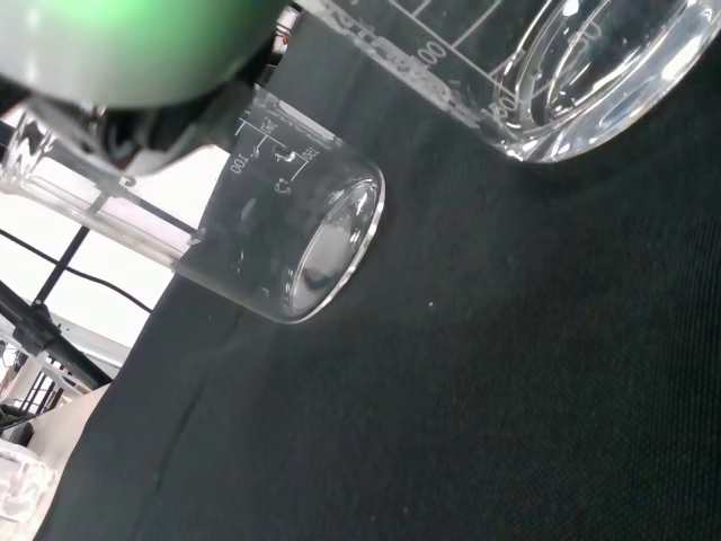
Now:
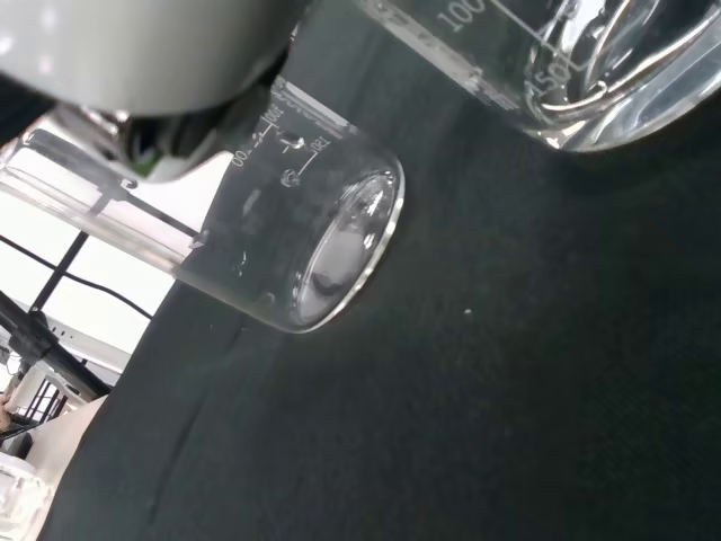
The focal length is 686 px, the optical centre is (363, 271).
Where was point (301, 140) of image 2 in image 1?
[293, 154]
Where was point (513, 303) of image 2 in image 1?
[465, 297]
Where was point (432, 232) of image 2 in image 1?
[405, 235]
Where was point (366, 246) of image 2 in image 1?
[351, 246]
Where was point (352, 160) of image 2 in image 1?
[338, 169]
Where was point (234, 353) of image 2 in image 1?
[232, 342]
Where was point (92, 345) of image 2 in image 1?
[89, 338]
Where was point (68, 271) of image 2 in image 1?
[69, 265]
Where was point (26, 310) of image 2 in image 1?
[29, 303]
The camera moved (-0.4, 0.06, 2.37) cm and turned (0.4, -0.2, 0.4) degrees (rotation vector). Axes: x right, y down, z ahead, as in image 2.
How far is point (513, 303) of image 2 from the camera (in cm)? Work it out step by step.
Match in image 1: (465, 297)
Lens distortion: small
With the camera's turn undone = (465, 297) rotated by (-0.4, 0.2, -0.4) degrees = (468, 301)
Parallax in x = 468 - 513 = -45 px
Pixels from centre = 468 - 363 = 105 px
Depth = (focal length * move right - pixels from centre * move ahead) / parallax = (686 * (-0.4) - 105 * 2.37) / (-45) = (-274.4 - 248.85) / (-45) = -523.25 / (-45) = 11.6 cm
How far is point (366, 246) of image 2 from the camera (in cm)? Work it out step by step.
Match in image 1: (351, 246)
Lens distortion: small
With the camera's turn undone = (351, 246) rotated by (-0.4, 0.2, -0.4) degrees = (353, 251)
Parallax in x = 353 - 366 = -13 px
Pixels from centre = 353 - 363 = -10 px
Depth = (focal length * move right - pixels from centre * move ahead) / parallax = (686 * (-0.4) - (-10) * 2.37) / (-13) = (-274.4 - (-23.7)) / (-13) = -250.7 / (-13) = 19.3 cm
